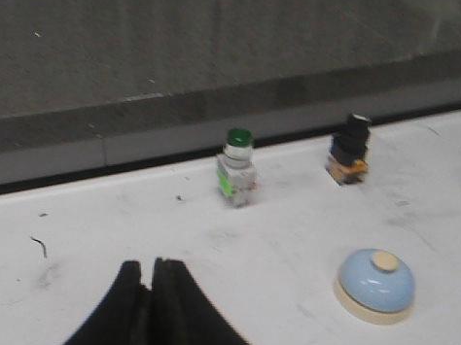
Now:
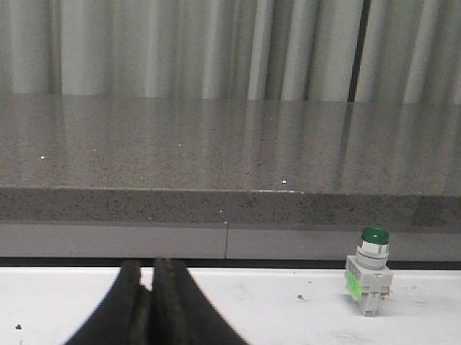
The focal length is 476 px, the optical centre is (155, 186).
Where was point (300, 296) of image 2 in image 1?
[178, 198]
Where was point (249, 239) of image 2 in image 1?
[126, 144]
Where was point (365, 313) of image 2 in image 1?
[236, 206]
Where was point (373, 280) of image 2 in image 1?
[240, 179]
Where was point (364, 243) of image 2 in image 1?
[229, 147]
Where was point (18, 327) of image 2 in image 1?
out of view
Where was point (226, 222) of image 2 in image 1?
[99, 135]
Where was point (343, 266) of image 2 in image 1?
[217, 152]
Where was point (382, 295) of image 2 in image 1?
[249, 189]
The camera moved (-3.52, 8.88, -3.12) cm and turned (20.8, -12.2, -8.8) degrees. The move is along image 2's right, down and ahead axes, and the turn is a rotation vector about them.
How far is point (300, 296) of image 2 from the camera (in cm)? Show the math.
Same point in image 1: (178, 198)
Lens distortion: small
With the camera's turn undone = (178, 198) rotated by (-20.8, 12.2, 8.8) degrees = (272, 397)
Shift in y = 397 − 296 = 101 px
Pixels from centre = 397 − 186 = 211 px
Depth = (focal length × move down − pixels from centre × move ahead) ÷ shift = (476 × 8.88 − 211 × (-3.12)) ÷ 101 = (4226.88 − (-658.32)) ÷ 101 = 4885.2 ÷ 101 = 48.4 cm
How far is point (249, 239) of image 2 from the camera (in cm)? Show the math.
Same point in image 1: (126, 144)
Lens distortion: small
With the camera's turn undone = (126, 144) rotated by (-20.8, 12.2, 8.8) degrees = (223, 325)
Shift in y = 325 − 239 = 86 px
Pixels from centre = 325 − 186 = 139 px
Depth = (focal length × move down − pixels from centre × move ahead) ÷ shift = (476 × 8.88 − 139 × (-3.12)) ÷ 86 = (4226.88 − (-433.68)) ÷ 86 = 4660.56 ÷ 86 = 54.2 cm
